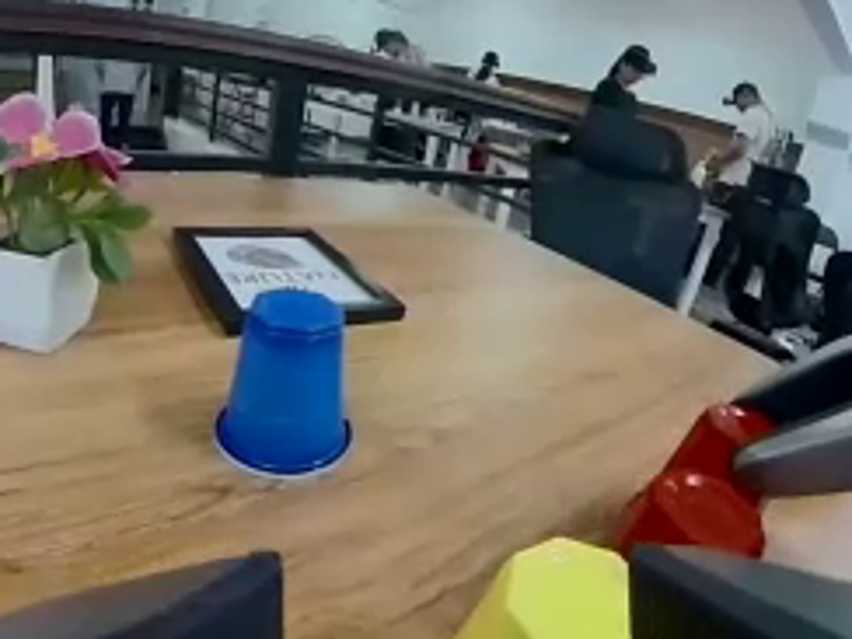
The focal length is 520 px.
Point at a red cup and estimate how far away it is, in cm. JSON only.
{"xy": [689, 508], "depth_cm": 17.3}
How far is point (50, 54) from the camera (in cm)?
61.2
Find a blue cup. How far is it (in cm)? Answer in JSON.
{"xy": [281, 420], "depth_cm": 24.1}
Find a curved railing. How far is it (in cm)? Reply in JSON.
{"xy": [270, 75], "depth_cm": 85.5}
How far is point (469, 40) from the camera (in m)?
5.511
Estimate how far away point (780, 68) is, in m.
3.836
